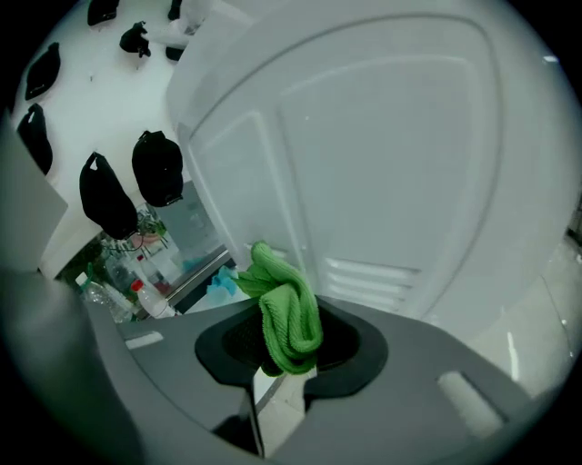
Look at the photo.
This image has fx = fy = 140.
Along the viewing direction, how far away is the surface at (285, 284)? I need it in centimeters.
9.5 centimetres or so.

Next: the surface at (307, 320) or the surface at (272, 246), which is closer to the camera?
It's the surface at (307, 320).

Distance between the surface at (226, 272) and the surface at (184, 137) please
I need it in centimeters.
Around 50.1 centimetres.

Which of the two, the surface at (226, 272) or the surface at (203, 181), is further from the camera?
The surface at (226, 272) sits farther back.

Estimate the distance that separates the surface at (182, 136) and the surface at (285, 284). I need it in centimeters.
Around 14.7 centimetres, point to point.

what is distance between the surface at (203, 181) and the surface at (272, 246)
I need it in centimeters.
8.0 centimetres

